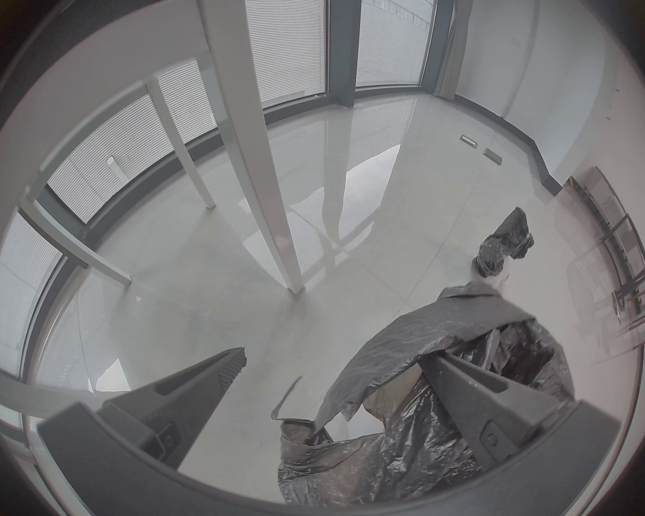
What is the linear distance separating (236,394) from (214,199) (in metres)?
0.515

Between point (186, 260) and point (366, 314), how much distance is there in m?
0.437

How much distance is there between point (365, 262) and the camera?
1.282 ft

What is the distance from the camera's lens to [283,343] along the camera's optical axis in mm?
309

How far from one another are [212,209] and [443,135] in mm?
1166

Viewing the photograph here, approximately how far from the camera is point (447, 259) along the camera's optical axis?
0.393 meters

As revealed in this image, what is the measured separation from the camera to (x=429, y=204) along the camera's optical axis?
1.594 feet

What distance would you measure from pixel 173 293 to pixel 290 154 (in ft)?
1.892

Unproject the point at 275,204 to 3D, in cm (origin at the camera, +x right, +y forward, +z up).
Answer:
(-4.5, 16.6, 5.1)

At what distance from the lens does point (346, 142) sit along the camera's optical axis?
0.651 meters

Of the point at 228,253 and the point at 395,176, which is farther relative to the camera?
the point at 395,176

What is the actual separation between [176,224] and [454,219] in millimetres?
827

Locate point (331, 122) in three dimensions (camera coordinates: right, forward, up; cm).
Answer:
(4.3, 75.9, 65.5)

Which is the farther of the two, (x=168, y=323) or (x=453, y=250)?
(x=453, y=250)

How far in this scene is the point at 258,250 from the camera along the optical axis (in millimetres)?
407

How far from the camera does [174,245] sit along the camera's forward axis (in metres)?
0.415

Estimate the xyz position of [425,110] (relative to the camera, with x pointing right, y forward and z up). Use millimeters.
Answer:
(761, 1005, 1098)

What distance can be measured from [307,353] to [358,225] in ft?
1.016

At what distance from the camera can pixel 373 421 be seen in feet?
0.773

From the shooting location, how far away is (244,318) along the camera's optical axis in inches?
12.95

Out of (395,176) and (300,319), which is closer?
(300,319)

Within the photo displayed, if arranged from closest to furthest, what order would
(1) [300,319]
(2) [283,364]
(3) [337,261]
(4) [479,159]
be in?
(2) [283,364]
(1) [300,319]
(3) [337,261]
(4) [479,159]

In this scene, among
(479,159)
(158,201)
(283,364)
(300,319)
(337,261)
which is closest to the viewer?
(283,364)
